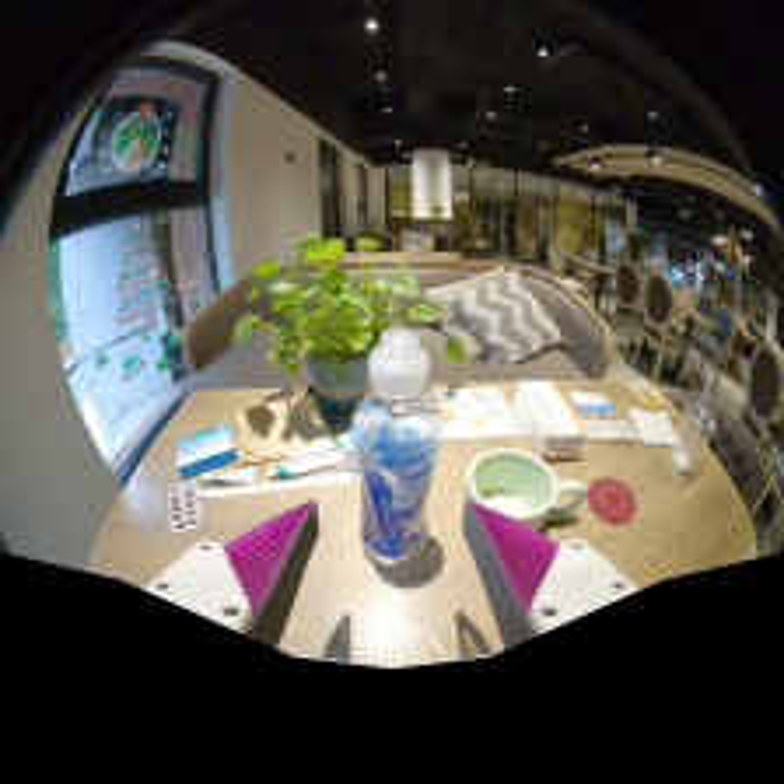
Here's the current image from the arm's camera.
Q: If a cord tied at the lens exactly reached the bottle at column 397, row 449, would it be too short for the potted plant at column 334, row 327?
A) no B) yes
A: B
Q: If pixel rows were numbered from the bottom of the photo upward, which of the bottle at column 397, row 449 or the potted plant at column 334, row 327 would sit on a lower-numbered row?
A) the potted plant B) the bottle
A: B
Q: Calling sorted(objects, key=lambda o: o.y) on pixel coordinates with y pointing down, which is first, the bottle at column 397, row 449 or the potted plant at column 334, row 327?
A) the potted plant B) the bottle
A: A
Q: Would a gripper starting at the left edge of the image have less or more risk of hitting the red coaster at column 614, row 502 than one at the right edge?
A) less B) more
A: A
